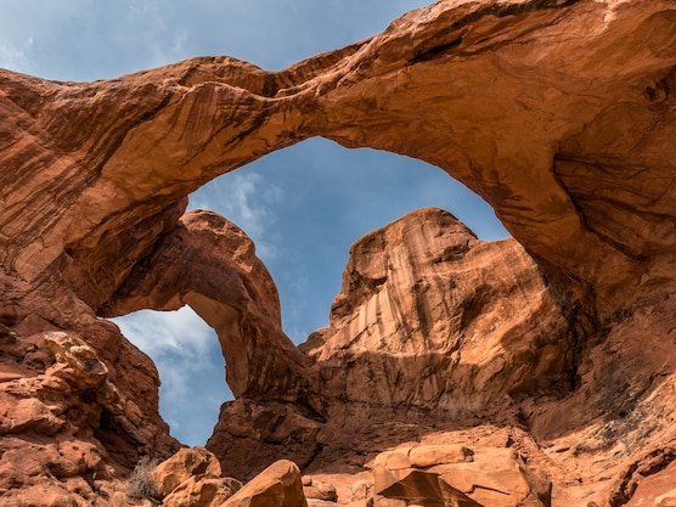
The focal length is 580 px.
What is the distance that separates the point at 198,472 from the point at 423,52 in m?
9.77

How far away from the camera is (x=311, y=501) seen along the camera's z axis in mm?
10452

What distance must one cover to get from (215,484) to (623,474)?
20.0 ft

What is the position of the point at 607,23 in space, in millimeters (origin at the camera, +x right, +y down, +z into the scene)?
(5018, -4285, 11047)

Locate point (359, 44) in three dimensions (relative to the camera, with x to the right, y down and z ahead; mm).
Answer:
(564, -5567, 15591)

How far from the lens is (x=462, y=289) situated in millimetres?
19431

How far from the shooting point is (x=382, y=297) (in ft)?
70.2

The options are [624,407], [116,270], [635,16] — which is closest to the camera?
[635,16]

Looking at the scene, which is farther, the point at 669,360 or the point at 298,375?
the point at 298,375

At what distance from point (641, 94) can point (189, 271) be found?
1334 centimetres

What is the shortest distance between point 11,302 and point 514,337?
42.6 feet

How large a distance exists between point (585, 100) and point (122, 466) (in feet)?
40.1

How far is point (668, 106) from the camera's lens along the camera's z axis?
42.7 ft

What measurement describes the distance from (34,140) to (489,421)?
13758 millimetres

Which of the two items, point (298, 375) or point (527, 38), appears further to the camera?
point (298, 375)

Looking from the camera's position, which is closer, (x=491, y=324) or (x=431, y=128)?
(x=431, y=128)

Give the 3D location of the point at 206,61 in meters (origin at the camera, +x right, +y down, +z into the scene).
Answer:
(-3.60, -5.25, 15.88)

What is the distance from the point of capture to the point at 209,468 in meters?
9.93

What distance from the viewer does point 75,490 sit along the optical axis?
8516mm

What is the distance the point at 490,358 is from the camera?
56.6ft

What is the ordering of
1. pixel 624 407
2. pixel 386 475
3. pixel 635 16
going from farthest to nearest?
pixel 624 407
pixel 635 16
pixel 386 475

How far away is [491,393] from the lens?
1692 cm

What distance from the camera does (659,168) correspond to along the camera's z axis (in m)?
13.8
